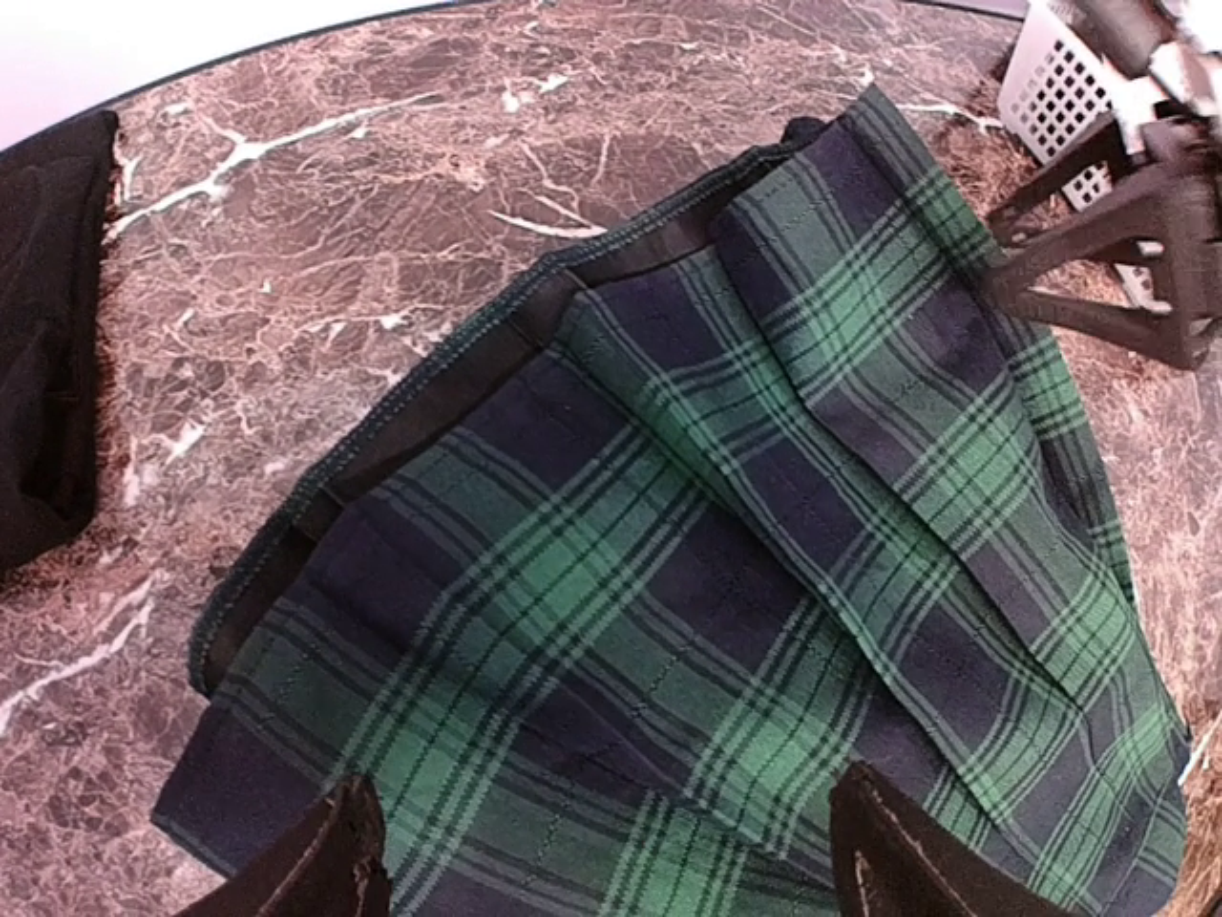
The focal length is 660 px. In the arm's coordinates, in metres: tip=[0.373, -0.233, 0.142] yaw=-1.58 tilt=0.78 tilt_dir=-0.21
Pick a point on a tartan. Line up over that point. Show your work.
Tartan: pixel (778, 530)
Spot straight below the gripper: (548, 755)
Error right in the image ~ 0.071 m
Error up in the image ~ 0.067 m
Image right, in the arm's axes = (cos(yaw), sin(yaw)) = (cos(-1.58), sin(-1.58)) = (-0.009, -1.000)
Image up, in the arm's axes = (-sin(yaw), cos(yaw)) = (1.000, -0.009)
Move = error right * image right + error up * image up = 0.071 * (-0.009, -1.000) + 0.067 * (1.000, -0.009) = (0.066, -0.072) m
Goal = tip + move = (0.373, -0.233) + (0.066, -0.072) = (0.439, -0.305) m
Distance to move = sqrt(0.066**2 + (-0.072)**2) = 0.098 m
Lined up before moving (within 0.02 m)? 0.098 >= 0.02, so no
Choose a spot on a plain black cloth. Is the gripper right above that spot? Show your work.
Plain black cloth: pixel (58, 172)
Spot straight below the gripper: (548, 755)
Error right in the image ~ -0.246 m
Error up in the image ~ 0.229 m
Image right, in the arm's axes = (cos(yaw), sin(yaw)) = (cos(-1.58), sin(-1.58)) = (-0.009, -1.000)
Image up, in the arm's axes = (-sin(yaw), cos(yaw)) = (1.000, -0.009)
Move = error right * image right + error up * image up = -0.246 * (-0.009, -1.000) + 0.229 * (1.000, -0.009) = (0.231, 0.244) m
Goal = tip + move = (0.373, -0.233) + (0.231, 0.244) = (0.604, 0.011) m
Distance to move = sqrt(0.231**2 + 0.244**2) = 0.336 m
Lined up (within 0.02 m)? 0.336 >= 0.02, so no
